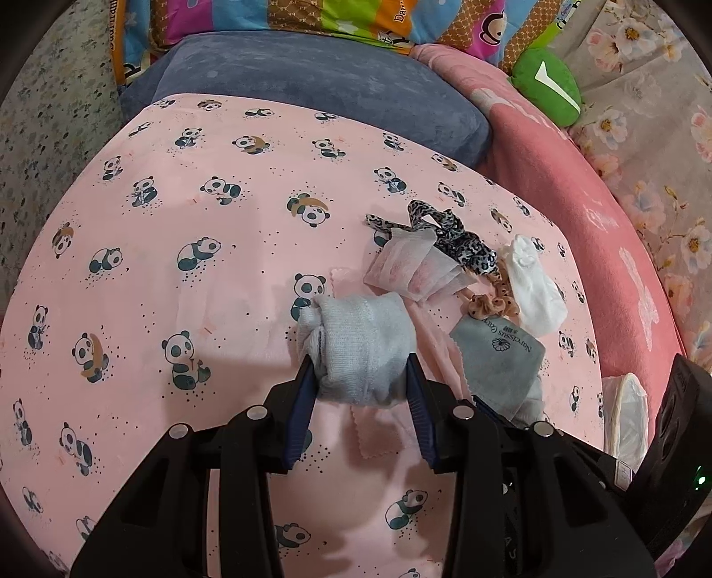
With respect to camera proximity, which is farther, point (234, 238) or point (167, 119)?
point (167, 119)

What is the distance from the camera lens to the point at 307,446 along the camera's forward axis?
13.4 centimetres

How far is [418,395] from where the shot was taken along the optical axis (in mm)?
92

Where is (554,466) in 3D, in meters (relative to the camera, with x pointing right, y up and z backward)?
(0.050, -0.045, -0.047)

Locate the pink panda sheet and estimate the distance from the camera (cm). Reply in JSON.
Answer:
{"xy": [187, 222], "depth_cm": 16.6}

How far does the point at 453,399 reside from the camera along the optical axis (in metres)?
0.085

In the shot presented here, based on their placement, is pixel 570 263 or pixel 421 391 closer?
pixel 421 391

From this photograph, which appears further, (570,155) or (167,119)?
(570,155)

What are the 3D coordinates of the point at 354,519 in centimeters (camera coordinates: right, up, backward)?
(-0.4, -13.6, -12.1)

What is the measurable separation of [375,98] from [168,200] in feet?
1.244

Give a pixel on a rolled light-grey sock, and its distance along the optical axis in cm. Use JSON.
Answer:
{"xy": [361, 343], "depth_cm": 10.9}

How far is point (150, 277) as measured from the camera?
141 millimetres

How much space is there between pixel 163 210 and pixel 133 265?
0.051 metres

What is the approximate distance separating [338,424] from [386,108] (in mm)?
479

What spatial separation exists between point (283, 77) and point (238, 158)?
22.0 centimetres

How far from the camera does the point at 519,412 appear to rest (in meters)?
0.147

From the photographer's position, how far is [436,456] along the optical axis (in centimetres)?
6.3

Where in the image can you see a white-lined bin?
[623, 409]

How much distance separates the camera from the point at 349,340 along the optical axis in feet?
0.354

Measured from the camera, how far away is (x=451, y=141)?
1.711 ft
